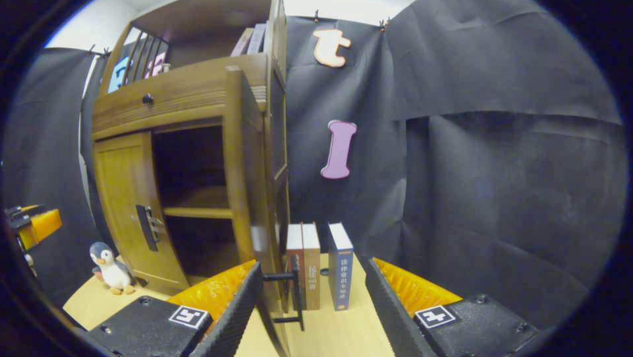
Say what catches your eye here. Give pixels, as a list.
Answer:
- toy penguin (110, 267)

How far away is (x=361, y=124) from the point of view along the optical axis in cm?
102.7

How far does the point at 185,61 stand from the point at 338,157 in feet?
3.055

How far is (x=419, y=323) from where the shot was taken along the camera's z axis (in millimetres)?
62

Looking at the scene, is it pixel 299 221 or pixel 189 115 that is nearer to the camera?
pixel 189 115

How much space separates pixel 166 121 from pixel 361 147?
88.6 cm

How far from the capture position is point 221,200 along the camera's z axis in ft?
1.804

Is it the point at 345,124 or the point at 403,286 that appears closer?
the point at 403,286

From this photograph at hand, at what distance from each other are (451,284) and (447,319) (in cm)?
79.6

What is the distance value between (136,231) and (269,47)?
756 millimetres

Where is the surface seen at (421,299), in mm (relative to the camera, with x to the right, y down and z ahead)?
(57, 72, 84)

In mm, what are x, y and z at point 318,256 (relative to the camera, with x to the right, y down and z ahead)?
(6, 218, 488)

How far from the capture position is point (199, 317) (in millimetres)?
61

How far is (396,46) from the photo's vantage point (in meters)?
0.873

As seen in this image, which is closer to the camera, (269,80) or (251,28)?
(269,80)

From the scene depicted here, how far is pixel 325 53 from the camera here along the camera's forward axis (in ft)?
3.041

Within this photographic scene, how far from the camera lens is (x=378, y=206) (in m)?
1.106

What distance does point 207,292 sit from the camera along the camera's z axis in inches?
3.66
